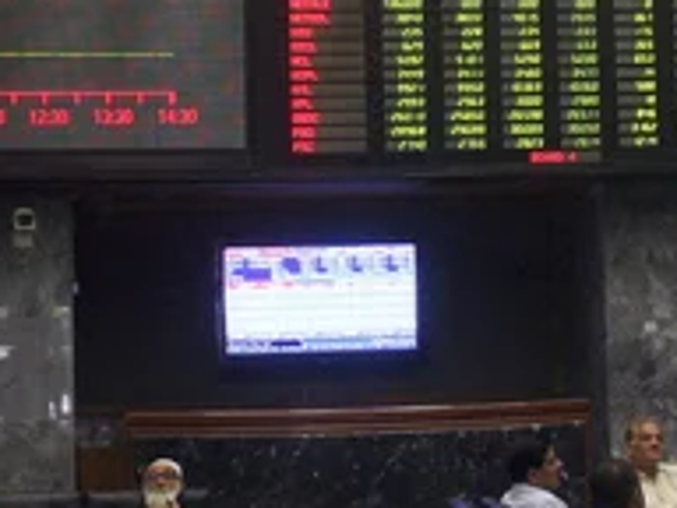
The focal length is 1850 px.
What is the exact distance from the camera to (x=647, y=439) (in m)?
8.54

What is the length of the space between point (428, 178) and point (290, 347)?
5.90 ft

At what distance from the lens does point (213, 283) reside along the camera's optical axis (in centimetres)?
1159

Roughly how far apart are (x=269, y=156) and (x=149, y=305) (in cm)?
218

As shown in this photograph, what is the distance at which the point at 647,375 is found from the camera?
10787 millimetres

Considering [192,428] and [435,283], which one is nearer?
[192,428]

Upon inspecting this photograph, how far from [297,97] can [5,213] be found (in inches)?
69.0

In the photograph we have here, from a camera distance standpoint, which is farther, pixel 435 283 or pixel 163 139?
pixel 435 283

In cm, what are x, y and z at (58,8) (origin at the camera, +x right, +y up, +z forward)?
(-146, 128, 972)

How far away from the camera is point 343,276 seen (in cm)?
1142

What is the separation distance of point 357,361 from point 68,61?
289cm

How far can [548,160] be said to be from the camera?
10.1 meters

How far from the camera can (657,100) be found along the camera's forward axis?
33.4 feet

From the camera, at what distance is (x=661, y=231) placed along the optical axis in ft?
35.4

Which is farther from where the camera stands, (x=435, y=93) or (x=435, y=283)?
(x=435, y=283)

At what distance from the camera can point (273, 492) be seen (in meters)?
9.95

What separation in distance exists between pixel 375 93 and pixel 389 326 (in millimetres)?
1982

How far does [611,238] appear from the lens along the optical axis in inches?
422

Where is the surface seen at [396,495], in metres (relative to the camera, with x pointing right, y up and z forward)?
(0.32, -1.30, 10.01)

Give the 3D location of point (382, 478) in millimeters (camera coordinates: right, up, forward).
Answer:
(241, -1206, 10006)

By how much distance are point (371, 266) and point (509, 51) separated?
1946mm
